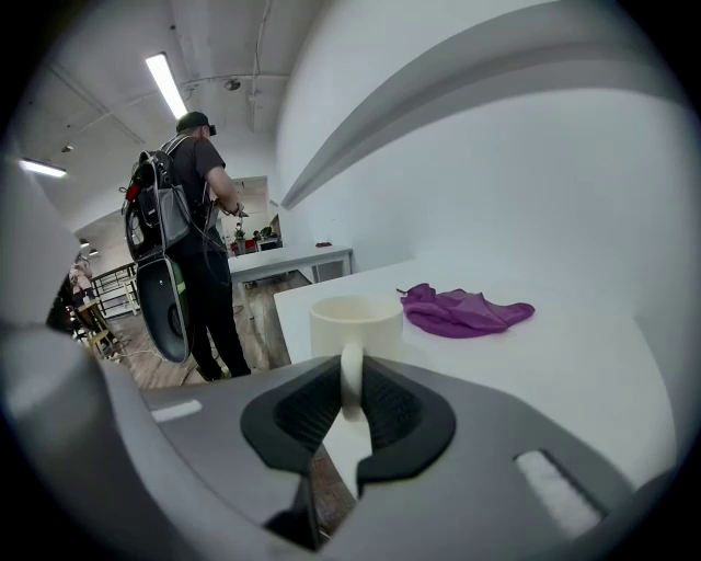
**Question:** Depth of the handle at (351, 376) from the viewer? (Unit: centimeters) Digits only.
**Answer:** 9.8

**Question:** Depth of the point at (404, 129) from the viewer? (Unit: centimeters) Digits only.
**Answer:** 55.6

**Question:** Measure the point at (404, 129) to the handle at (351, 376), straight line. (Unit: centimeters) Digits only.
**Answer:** 86.4

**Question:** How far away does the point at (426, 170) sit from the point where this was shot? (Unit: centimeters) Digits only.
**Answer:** 54.4

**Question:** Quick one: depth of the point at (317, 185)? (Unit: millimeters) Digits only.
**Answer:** 1512

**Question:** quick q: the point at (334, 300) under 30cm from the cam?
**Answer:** Yes

